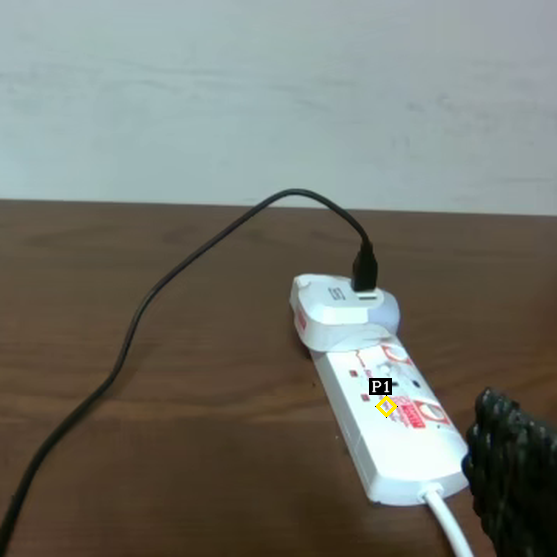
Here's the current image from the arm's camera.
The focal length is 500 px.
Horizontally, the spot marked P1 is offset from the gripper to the right.
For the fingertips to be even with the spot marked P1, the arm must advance 6.9 inches.
